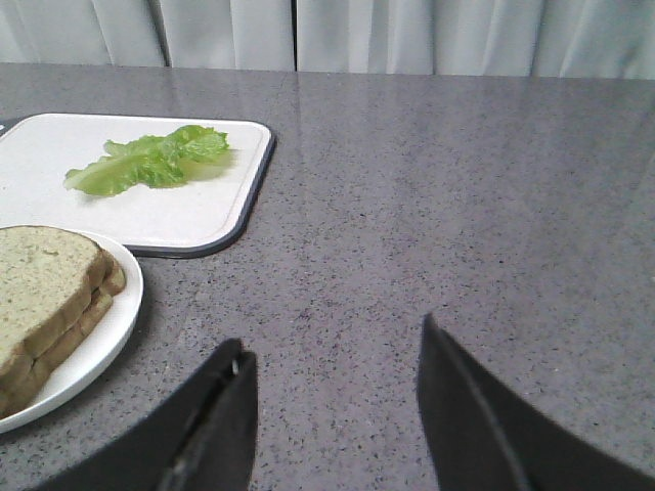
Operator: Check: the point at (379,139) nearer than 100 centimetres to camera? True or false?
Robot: True.
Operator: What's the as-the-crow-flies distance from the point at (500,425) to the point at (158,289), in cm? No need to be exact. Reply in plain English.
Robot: distance from the point at (500,425) to the point at (158,289) is roughly 35 centimetres
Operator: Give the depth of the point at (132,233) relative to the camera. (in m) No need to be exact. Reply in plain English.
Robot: The camera sees the point at (132,233) at a depth of 0.43 metres.
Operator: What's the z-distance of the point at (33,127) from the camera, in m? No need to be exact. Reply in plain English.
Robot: The depth of the point at (33,127) is 0.59 metres.
